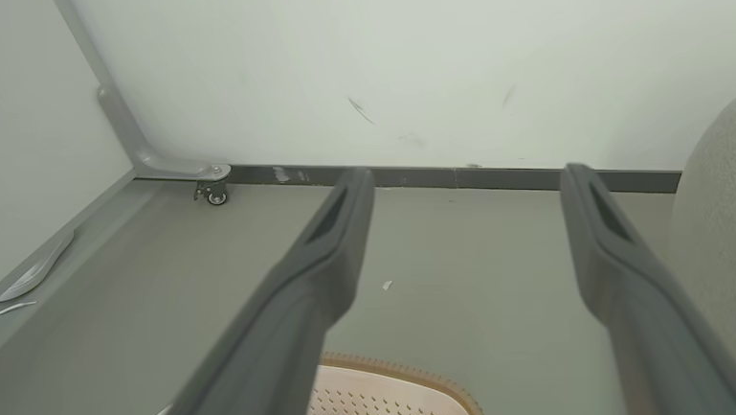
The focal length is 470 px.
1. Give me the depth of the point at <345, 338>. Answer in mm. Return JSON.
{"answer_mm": 674}
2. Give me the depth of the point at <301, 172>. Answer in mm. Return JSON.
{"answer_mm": 954}
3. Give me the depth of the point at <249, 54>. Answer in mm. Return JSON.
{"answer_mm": 809}
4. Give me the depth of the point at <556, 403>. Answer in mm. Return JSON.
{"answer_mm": 536}
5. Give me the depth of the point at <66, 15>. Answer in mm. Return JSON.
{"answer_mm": 846}
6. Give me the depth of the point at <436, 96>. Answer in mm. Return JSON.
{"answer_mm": 745}
